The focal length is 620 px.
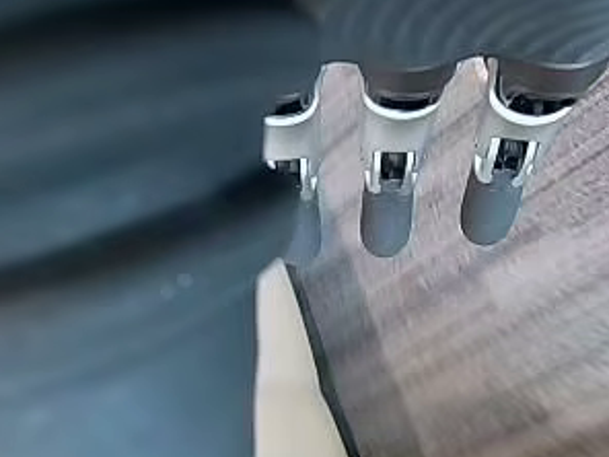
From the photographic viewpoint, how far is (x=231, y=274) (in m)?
0.066

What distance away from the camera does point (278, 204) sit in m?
0.070

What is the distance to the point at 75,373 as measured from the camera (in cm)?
6.0

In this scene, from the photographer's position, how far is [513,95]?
13.4cm

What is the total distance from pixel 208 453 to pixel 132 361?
0.017m

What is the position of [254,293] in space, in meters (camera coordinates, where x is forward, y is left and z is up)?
(0.074, 0.006, -0.008)

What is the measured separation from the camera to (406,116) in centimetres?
15.4

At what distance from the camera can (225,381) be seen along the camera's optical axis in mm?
72

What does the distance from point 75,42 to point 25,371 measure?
1.17 inches

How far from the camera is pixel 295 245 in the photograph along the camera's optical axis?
17.2cm

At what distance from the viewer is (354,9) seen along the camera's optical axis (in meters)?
0.080

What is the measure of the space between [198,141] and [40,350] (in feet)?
0.080

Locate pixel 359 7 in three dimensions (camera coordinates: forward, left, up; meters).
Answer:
(0.080, -0.007, 0.027)

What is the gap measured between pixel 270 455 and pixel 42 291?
1.440 ft

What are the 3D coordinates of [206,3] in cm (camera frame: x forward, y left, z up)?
(5.7, 0.8, 1.9)

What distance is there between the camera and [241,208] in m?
0.067

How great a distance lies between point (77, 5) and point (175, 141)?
14 mm
